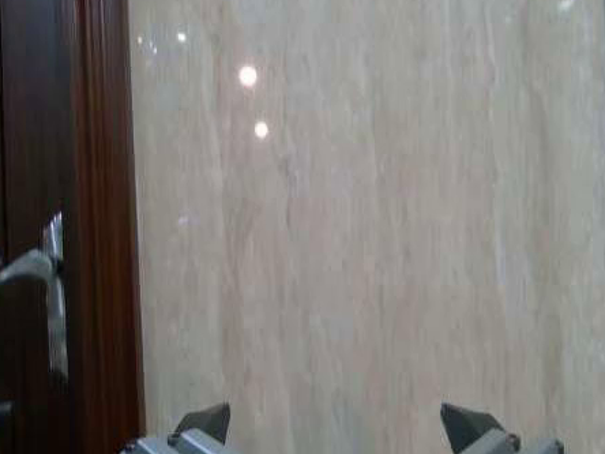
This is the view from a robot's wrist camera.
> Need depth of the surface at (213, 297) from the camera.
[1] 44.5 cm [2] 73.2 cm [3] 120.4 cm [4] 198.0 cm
1
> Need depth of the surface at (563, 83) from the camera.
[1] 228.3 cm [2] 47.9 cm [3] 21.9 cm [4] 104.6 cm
2
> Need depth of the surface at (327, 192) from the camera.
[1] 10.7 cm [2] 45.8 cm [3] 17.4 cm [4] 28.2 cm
2
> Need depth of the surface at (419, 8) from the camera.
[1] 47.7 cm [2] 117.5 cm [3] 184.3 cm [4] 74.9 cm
1
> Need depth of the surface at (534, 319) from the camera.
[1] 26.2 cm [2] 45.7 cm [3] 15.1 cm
2
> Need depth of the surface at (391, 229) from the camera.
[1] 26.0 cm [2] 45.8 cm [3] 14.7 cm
2
